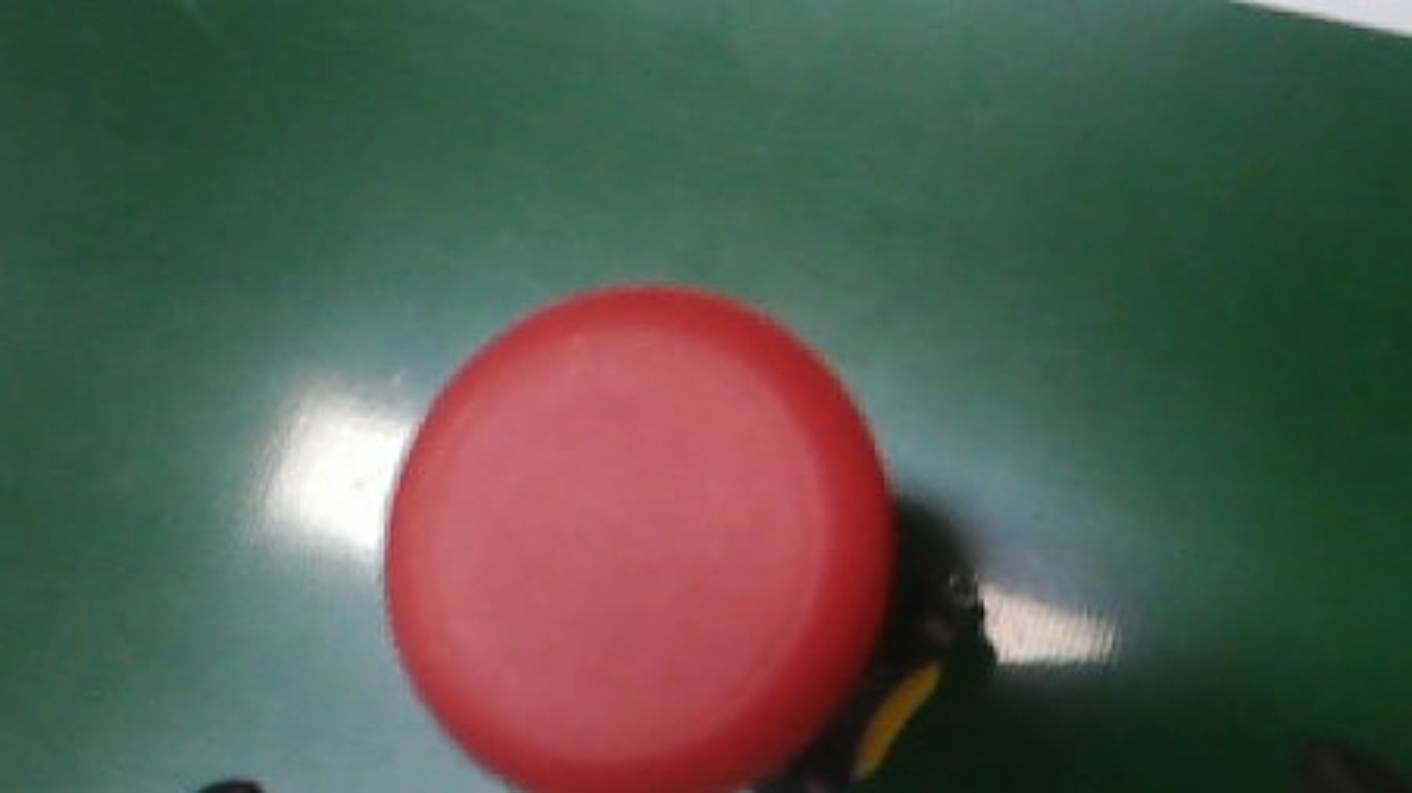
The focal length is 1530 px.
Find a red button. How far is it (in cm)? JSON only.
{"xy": [638, 538], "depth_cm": 10.1}
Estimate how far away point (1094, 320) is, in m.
0.181
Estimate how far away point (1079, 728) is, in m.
0.173
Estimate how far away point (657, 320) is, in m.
0.104
